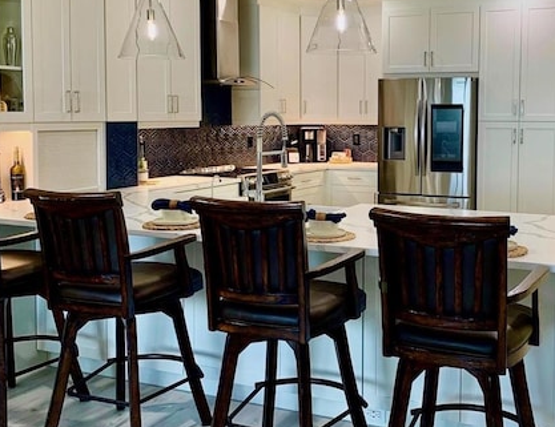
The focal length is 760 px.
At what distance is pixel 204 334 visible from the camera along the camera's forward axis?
143 inches

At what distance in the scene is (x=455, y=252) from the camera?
223cm

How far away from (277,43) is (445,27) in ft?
4.82

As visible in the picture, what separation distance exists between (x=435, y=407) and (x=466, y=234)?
2.68 feet

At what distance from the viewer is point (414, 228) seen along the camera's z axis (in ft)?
7.40

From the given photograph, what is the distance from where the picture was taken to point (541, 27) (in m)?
6.05

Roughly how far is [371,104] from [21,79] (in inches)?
145

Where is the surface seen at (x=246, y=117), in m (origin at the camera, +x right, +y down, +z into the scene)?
(-0.27, -0.83, 6.58)

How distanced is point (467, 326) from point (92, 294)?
140 centimetres

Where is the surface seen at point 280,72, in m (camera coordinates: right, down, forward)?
(0.02, -1.27, 6.78)

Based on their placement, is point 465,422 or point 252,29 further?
point 252,29

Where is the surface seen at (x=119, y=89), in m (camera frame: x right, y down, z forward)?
(-1.04, -0.81, 4.98)

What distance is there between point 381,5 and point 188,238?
177 inches

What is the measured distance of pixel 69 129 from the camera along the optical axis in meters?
4.64

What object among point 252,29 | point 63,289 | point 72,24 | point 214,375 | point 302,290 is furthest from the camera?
point 252,29

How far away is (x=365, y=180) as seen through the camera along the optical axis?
7000 mm

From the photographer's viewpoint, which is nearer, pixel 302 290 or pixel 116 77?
pixel 302 290

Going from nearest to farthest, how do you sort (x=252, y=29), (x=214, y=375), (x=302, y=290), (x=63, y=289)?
(x=302, y=290) < (x=63, y=289) < (x=214, y=375) < (x=252, y=29)

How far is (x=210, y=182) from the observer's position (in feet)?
18.6

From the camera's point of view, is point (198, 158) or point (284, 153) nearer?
point (284, 153)

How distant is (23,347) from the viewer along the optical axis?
407 cm

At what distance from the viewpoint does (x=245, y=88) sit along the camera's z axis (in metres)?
6.55

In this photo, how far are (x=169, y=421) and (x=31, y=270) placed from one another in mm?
886
